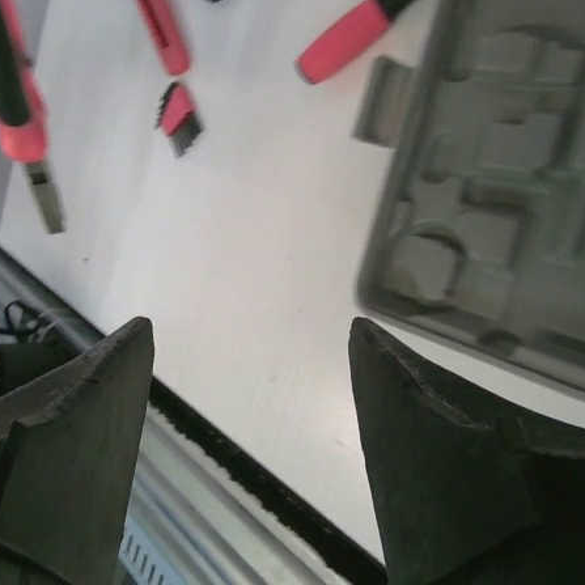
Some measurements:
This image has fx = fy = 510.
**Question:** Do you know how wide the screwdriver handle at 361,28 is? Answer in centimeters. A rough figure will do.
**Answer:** 2 centimeters

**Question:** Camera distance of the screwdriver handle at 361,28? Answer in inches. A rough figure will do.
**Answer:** 11 inches

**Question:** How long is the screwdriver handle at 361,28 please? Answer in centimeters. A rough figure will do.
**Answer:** 6 centimeters

